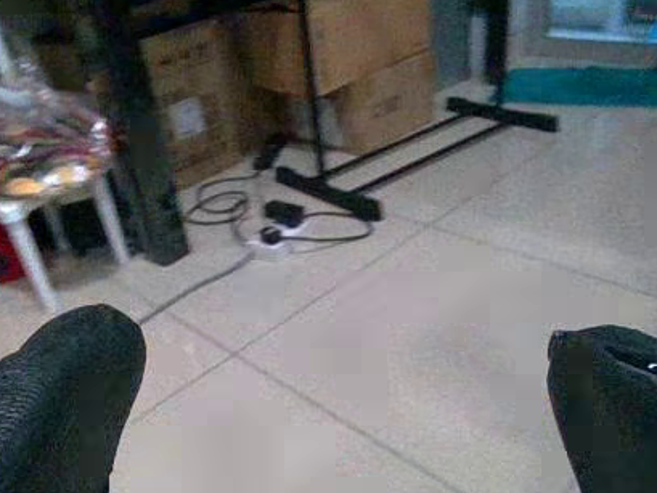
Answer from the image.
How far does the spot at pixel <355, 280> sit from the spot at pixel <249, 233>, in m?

It comes to 0.31 m.

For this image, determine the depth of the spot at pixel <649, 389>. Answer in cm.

Looks like 8 cm.

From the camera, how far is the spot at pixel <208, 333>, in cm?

Its depth is about 115 cm.

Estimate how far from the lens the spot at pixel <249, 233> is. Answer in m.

Depth: 1.44 m.

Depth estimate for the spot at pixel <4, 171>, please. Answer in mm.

It's roughly 1125 mm from the lens.

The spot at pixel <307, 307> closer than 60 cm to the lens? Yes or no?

no

